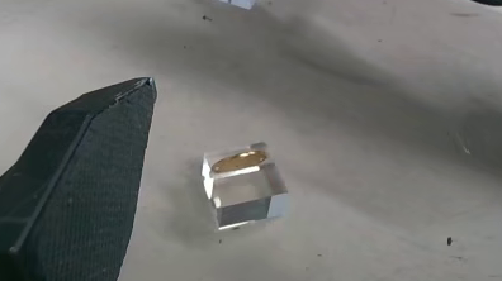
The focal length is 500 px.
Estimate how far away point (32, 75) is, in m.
0.244
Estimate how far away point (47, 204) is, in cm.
6.0
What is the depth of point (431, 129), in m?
0.262
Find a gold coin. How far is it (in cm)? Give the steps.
Location: (244, 160)
Edges: (212, 167), (266, 155)
Span in the image = √((266 − 212)² + (167 − 155)²) = 55 px
Real span ≈ 2.4 cm
Distance from the camera = focal length × real span / span in the image = 500 × 2.4 / 55 = 21.8 cm
